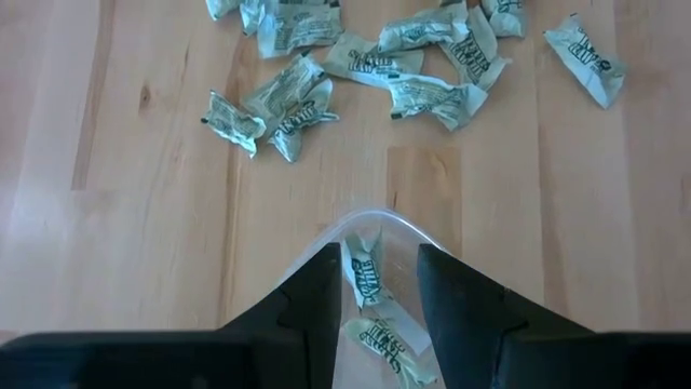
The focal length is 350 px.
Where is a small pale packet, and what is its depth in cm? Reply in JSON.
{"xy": [421, 93], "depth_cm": 20.3}
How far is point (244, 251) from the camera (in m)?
0.215
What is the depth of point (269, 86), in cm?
22.5
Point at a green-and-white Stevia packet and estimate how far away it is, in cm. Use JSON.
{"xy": [239, 128], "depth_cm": 21.7}
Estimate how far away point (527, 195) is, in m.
0.197
